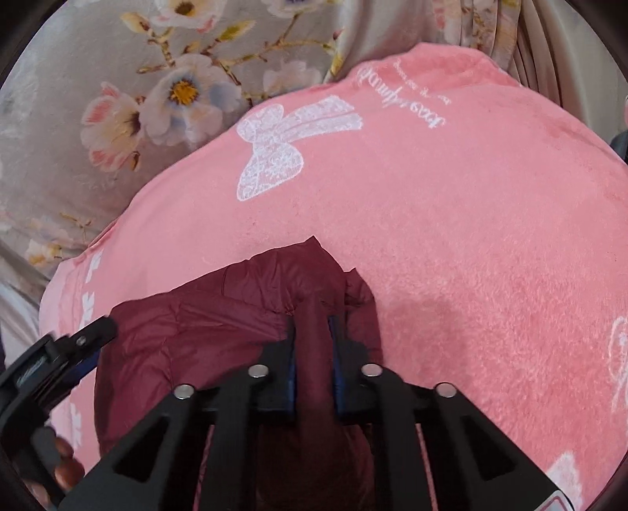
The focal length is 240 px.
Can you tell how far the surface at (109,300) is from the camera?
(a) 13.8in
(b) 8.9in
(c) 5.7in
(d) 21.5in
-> a
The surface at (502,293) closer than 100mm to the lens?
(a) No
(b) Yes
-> a
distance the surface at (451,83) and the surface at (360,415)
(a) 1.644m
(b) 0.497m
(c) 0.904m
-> b
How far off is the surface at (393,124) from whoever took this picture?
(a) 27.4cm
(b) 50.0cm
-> a
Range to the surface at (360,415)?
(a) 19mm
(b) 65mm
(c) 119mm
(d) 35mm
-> b
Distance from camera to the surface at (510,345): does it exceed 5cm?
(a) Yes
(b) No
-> a
